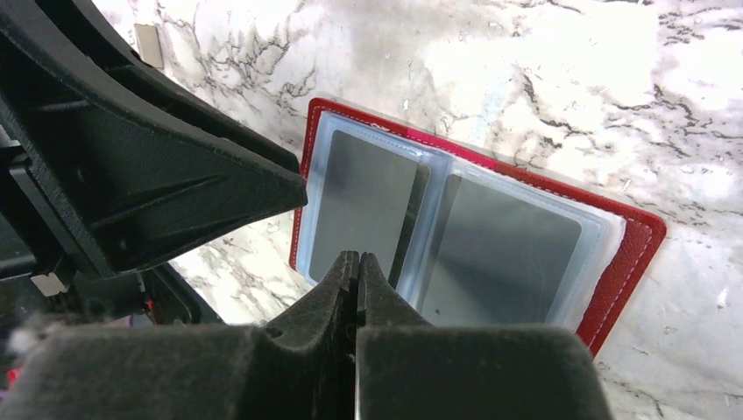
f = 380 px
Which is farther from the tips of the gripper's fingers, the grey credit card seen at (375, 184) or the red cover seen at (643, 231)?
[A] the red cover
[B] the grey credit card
A

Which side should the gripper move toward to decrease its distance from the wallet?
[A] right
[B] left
A

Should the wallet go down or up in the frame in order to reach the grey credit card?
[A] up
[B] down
A

